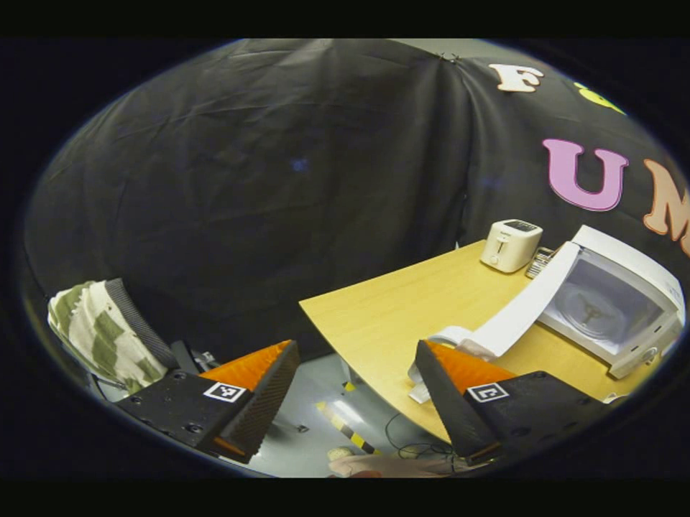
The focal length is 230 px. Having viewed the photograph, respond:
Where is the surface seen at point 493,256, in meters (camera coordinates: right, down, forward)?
(0.422, -0.008, 0.557)

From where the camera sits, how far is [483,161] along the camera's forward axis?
2.178 feet

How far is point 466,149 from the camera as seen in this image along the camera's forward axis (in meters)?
0.67

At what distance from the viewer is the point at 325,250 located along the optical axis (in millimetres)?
647

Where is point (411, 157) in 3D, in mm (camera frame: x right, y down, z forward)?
(193, -344, 604)

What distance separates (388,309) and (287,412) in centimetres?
62.3

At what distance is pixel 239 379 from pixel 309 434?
2.542 ft

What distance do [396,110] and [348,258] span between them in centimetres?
53.1

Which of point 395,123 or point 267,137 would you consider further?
point 395,123

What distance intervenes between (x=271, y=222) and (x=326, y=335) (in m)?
0.33

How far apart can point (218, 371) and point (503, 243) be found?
663 mm

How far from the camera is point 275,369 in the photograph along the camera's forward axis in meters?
0.10

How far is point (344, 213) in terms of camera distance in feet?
2.03

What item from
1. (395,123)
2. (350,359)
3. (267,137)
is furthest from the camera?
(395,123)

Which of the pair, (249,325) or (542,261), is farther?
(249,325)

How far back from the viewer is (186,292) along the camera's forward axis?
1.707 ft

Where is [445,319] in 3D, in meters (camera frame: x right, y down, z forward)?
(0.203, 0.141, 0.417)

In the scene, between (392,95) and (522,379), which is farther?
(392,95)

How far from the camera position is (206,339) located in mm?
608

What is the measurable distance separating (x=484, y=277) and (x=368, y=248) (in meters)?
0.36

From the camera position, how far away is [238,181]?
465mm

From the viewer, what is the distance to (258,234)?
0.54 meters

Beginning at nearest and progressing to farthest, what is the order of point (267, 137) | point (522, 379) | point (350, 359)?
point (522, 379), point (350, 359), point (267, 137)
